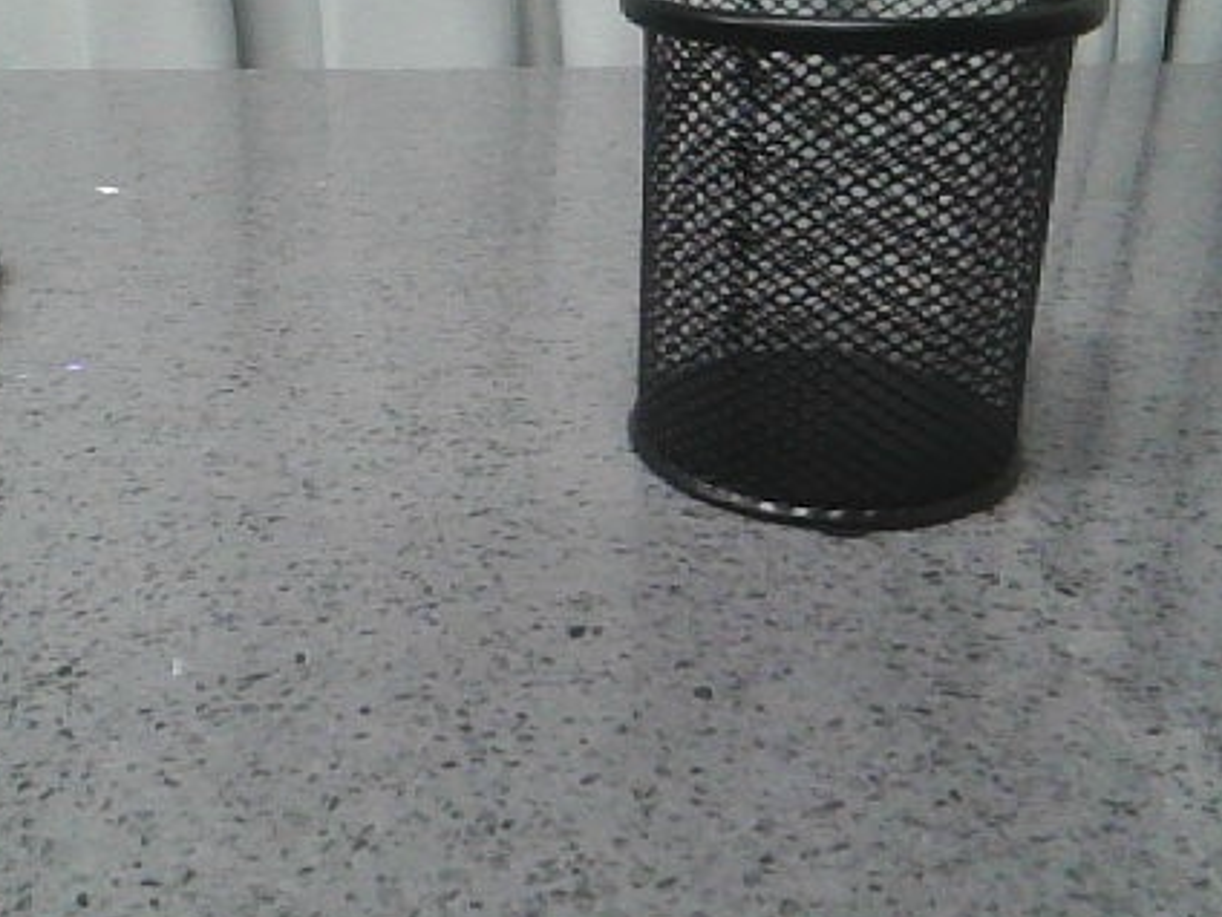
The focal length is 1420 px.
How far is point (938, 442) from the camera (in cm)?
26.6
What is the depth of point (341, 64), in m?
0.678
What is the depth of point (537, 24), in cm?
71.9
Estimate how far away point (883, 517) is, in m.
0.269
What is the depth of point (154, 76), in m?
0.672
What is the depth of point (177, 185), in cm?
68.7
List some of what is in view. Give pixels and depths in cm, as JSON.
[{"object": "black mesh pen cup", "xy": [848, 220], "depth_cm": 24.9}]
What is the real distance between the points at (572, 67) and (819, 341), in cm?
45.9
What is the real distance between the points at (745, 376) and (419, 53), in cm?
44.4
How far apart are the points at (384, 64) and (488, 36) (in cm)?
5.1
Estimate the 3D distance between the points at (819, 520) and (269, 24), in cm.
52.0
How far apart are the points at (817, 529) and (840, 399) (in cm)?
2.7
